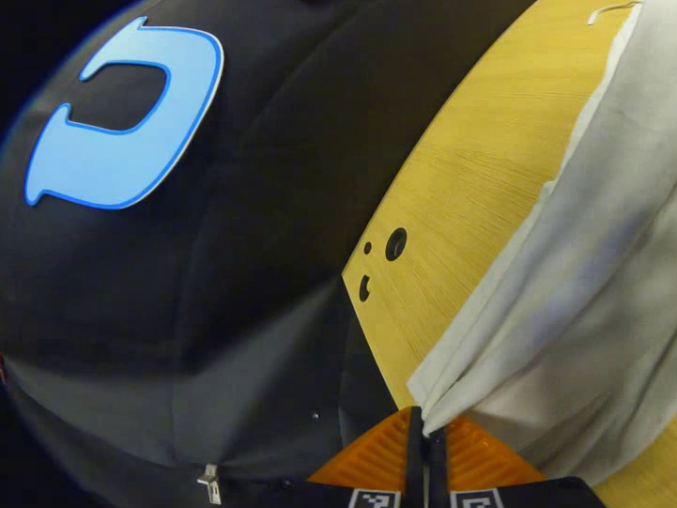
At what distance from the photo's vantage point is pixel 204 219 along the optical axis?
1.303 ft

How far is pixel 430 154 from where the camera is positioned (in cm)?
44.8

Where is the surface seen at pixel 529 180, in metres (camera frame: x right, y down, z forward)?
(0.180, -0.087, 0.244)

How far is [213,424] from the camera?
45.6 cm

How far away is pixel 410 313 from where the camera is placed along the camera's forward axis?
1.133ft

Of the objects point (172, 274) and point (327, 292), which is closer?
point (172, 274)

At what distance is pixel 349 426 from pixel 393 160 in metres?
0.580

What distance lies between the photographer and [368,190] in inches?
20.21

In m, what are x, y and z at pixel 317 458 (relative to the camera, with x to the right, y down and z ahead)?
(-0.075, 0.433, 0.453)

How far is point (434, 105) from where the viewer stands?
1.473 ft

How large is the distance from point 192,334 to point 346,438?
0.366 m

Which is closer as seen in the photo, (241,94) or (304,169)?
(241,94)

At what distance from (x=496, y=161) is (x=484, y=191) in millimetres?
46

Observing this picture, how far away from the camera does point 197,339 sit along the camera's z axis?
1.586 feet

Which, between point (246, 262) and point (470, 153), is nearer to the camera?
point (470, 153)

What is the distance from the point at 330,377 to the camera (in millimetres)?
555

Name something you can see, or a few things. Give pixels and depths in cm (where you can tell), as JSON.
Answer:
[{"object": "yellow wooden table", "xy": [475, 159], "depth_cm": 33.8}, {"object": "crumpled white cloth trousers", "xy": [635, 243]}]

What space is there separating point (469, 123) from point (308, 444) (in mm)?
690
